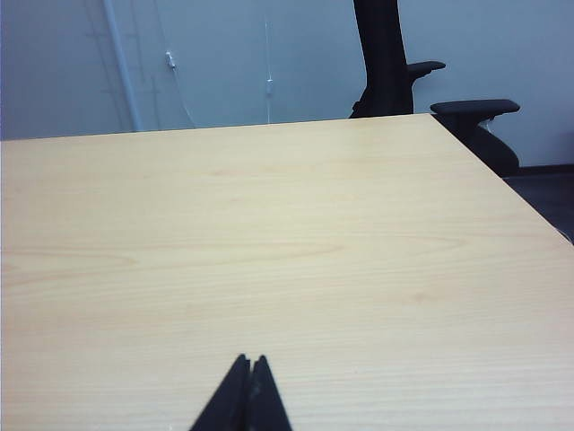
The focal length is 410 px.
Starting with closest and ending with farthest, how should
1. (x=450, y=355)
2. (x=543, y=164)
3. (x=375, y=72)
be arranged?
(x=450, y=355)
(x=375, y=72)
(x=543, y=164)

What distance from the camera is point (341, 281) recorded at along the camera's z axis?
0.344 metres

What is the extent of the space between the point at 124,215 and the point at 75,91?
5.637 ft

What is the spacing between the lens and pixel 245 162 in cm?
57.6

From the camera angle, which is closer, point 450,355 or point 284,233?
point 450,355

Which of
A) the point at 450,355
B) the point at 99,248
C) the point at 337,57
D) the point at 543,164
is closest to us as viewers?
the point at 450,355

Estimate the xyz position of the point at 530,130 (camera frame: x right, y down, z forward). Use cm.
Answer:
(116.9, -40.9, 201.0)

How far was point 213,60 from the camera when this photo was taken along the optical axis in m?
1.835

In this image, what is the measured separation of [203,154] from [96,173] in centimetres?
14.7

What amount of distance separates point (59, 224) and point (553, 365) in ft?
1.533

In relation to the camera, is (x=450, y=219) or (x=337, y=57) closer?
(x=450, y=219)

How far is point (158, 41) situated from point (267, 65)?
1.586ft

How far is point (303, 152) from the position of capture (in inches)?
23.46

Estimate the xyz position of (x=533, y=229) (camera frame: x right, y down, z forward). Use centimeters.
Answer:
(23.4, 1.5, 39.8)

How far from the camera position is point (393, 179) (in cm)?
50.6

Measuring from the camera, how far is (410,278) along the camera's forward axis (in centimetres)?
34.2

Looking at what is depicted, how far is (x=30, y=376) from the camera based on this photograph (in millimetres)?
273

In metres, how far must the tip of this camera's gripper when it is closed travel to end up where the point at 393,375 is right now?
0.194

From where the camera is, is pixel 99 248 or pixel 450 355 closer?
pixel 450 355

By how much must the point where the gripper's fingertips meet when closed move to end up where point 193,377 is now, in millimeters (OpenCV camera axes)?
(-56, 69, 172)

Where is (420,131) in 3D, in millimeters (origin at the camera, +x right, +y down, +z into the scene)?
(203, -131, 649)

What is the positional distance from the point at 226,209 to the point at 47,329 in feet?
0.680

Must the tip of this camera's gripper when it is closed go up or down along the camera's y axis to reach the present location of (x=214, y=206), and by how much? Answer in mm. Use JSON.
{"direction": "up", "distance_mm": 47}

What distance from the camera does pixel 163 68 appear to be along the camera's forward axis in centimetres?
184.4

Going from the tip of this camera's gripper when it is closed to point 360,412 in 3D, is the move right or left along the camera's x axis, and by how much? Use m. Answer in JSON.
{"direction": "right", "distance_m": 0.049}

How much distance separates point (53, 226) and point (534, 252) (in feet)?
1.584

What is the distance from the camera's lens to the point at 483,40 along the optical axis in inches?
70.39
